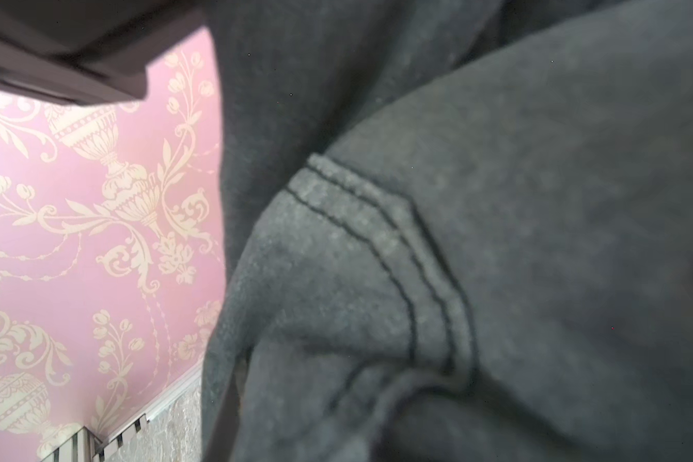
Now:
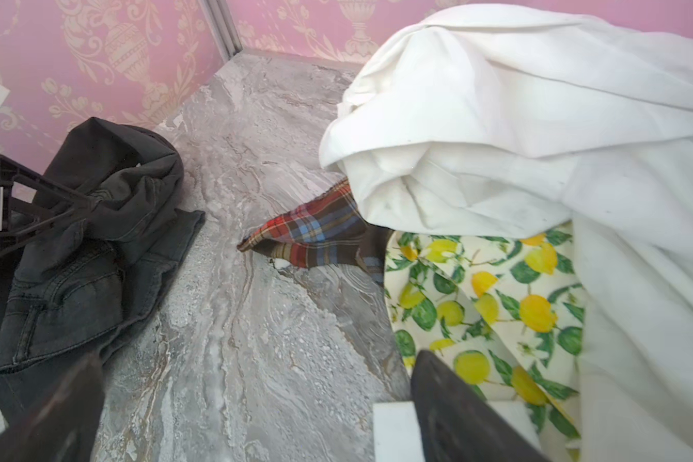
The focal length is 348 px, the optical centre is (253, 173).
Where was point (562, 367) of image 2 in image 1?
out of view
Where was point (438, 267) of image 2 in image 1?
out of view
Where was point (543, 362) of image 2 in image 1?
out of view
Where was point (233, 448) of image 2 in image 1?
out of view
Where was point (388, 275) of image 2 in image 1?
out of view
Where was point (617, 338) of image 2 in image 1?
out of view
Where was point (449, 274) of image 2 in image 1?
out of view
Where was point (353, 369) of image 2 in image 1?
out of view
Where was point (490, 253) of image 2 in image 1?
out of view
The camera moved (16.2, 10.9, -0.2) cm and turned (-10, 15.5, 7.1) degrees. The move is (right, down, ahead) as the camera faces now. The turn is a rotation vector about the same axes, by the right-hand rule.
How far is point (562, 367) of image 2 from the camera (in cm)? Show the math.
Same point in image 1: out of view, so can't triangulate
Depth ≈ 22.9 cm
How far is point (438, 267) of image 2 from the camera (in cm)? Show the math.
Same point in image 1: out of view, so can't triangulate
Depth ≈ 27.2 cm
